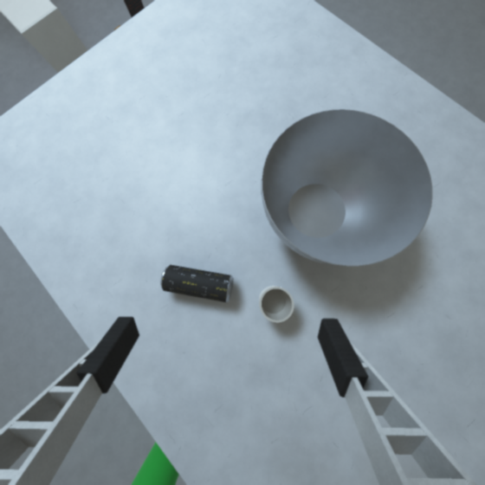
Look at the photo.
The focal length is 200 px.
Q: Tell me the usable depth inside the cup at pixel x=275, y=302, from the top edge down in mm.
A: around 54 mm
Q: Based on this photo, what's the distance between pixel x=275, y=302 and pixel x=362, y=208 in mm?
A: around 260 mm
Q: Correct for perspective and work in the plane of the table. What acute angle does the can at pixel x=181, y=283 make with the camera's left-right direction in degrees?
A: around 10°
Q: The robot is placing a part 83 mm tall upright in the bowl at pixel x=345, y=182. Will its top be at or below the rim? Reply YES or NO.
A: YES
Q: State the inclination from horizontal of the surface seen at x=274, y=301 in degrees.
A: around 0°
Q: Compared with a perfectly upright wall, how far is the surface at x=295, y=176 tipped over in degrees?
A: around 44°
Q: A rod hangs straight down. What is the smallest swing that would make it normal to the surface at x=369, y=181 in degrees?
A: around 56°
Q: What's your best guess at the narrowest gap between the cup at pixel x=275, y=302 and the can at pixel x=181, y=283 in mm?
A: around 56 mm
